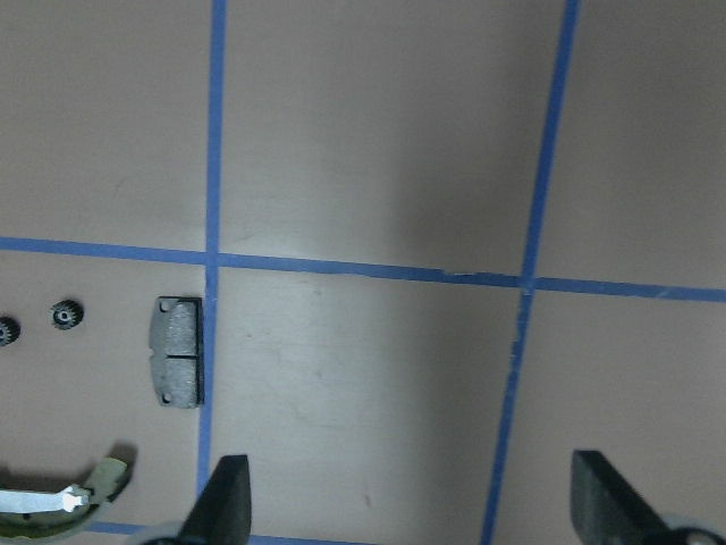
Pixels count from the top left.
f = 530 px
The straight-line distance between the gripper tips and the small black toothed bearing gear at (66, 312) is 13.4 inches.
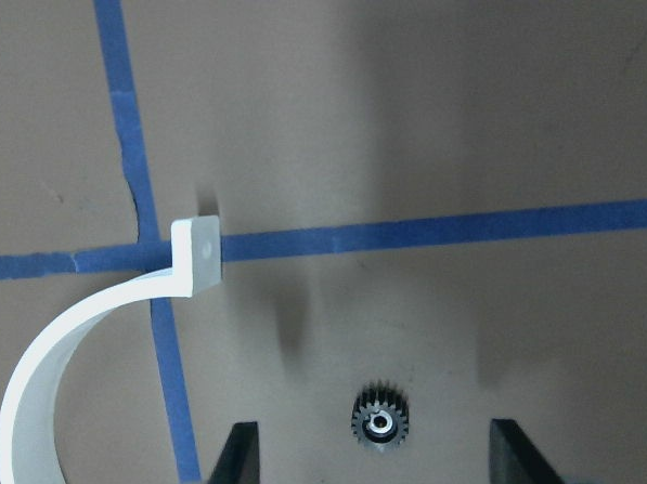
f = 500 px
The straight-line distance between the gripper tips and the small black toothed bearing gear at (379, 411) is 1.2 inches.
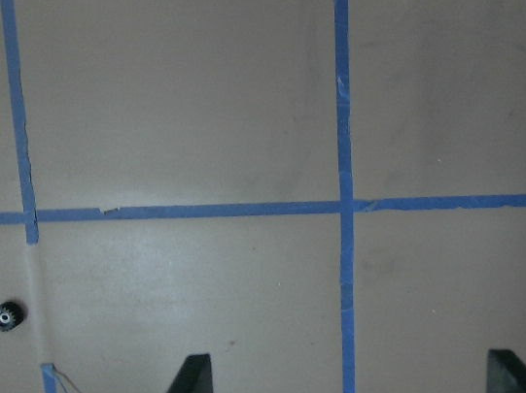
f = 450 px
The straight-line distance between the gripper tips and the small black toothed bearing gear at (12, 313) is 12.7 inches.
